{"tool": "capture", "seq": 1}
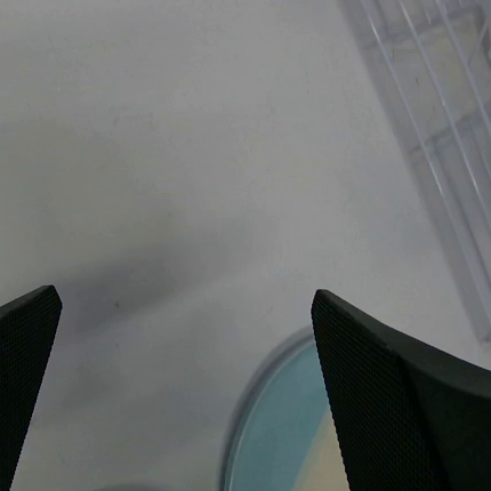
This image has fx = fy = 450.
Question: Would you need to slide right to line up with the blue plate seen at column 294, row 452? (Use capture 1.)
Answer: Yes.

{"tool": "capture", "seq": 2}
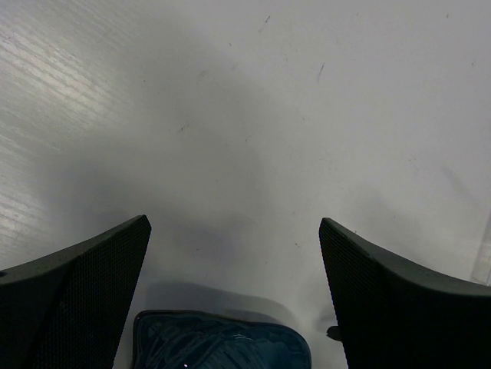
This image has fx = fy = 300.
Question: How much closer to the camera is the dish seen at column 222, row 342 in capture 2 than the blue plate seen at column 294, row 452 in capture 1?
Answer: 9.9 centimetres.

